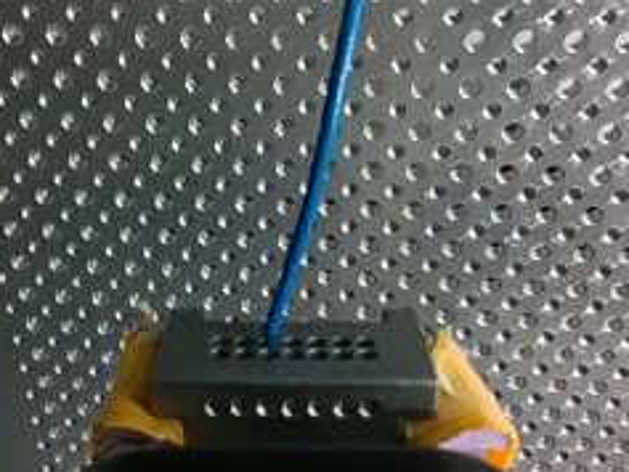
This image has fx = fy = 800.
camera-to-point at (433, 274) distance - 39.5 cm.
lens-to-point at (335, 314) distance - 41.2 cm.
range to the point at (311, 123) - 36.0 cm.
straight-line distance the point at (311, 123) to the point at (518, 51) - 9.2 cm.
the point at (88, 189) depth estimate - 38.6 cm.
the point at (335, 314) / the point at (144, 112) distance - 14.0 cm.
